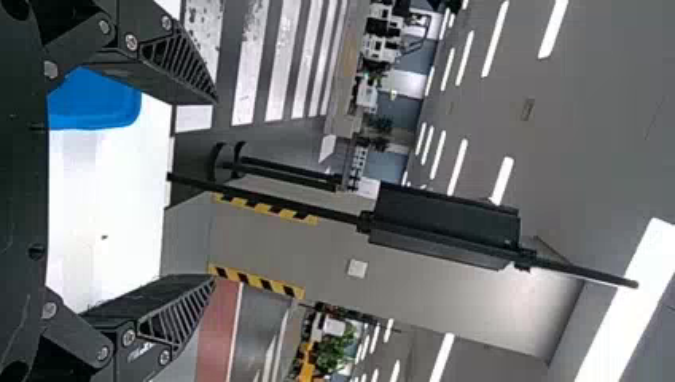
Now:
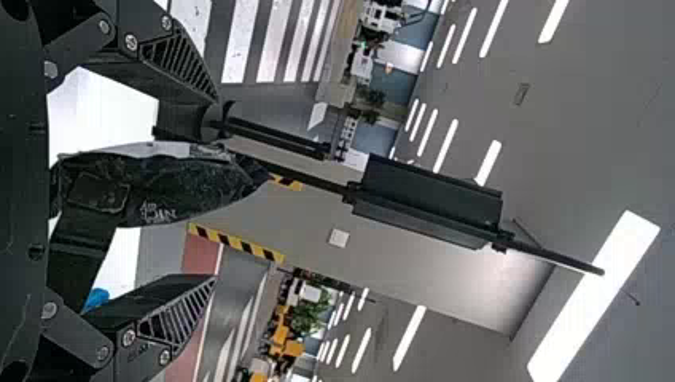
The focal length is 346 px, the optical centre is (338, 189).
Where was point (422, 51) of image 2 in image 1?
[425, 76]
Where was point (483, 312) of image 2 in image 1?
[515, 337]
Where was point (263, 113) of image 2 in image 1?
[274, 151]
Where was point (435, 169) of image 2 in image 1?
[449, 191]
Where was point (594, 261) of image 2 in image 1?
[626, 274]
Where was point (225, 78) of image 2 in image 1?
[235, 121]
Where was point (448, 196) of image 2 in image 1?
[463, 218]
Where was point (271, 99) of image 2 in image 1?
[281, 136]
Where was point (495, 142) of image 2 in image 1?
[507, 159]
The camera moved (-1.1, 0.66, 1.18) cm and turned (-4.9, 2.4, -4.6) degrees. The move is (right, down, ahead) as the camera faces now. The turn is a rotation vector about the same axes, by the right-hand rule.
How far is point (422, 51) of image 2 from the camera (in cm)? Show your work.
Match in image 1: (425, 76)
Lens distortion: small
Without the rotation = (425, 76) rotated by (4.9, -2.4, 4.6) degrees = (422, 51)
Disparity in x = 422 − 422 = 0 px, too small to triangulate
Estimated depth ≈ 1144.2 cm
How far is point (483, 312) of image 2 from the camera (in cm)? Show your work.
Match in image 1: (515, 337)
Lens distortion: small
Without the rotation = (515, 337) rotated by (4.9, -2.4, 4.6) degrees = (481, 313)
Disparity in x = 481 − 483 = -2 px, too small to triangulate
Estimated depth ≈ 257.7 cm
